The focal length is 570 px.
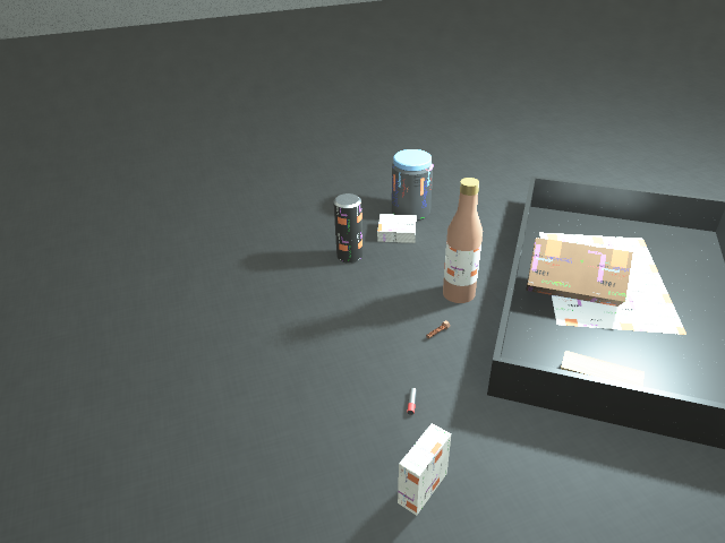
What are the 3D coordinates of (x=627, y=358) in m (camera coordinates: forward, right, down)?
(0.914, 0.424, 0.139)

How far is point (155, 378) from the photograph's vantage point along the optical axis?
905mm

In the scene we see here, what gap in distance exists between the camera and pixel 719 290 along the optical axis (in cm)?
104.7

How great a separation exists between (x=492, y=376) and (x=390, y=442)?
0.18m

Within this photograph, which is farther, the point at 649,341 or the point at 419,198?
the point at 419,198

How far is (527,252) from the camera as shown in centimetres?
115.7

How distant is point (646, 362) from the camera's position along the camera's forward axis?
90.5 cm

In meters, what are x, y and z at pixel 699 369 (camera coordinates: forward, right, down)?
(0.890, 0.527, 0.153)

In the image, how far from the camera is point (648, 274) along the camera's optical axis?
3.576 feet

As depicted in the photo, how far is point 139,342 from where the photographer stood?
973 mm

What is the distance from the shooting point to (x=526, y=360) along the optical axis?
914 millimetres

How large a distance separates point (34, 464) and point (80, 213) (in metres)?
0.71

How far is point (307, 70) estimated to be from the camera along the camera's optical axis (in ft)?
7.12

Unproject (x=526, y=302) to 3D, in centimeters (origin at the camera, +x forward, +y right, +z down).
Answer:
(103.0, 29.6, 5.6)

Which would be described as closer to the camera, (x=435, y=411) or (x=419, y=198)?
(x=435, y=411)

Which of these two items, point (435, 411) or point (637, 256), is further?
point (637, 256)

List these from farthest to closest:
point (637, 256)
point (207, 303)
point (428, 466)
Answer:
point (637, 256)
point (207, 303)
point (428, 466)

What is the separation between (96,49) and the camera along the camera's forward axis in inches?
97.77

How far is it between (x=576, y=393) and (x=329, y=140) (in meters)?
1.07

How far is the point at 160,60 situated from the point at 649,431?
223.8 cm

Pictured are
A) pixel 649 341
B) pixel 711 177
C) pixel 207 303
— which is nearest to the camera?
pixel 649 341

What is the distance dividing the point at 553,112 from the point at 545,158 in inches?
13.61

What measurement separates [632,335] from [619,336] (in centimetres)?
2.4
